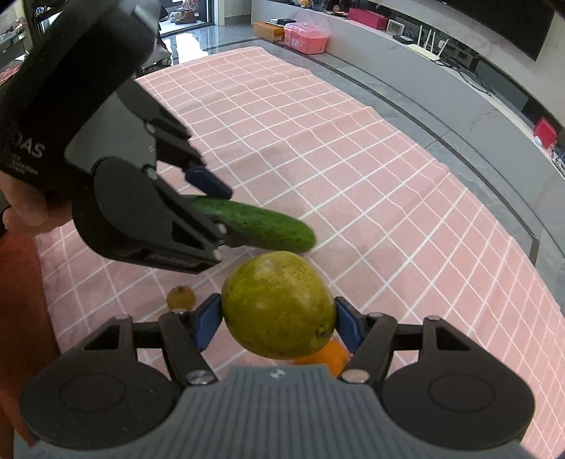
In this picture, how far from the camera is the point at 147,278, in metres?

About 0.237 metres.

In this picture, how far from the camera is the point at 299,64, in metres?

About 1.438 metres.

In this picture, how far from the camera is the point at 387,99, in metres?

About 1.274 metres.

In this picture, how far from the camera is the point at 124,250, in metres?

About 0.104 metres.

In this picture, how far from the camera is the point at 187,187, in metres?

About 0.297 metres.

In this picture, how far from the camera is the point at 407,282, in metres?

About 0.254 metres.

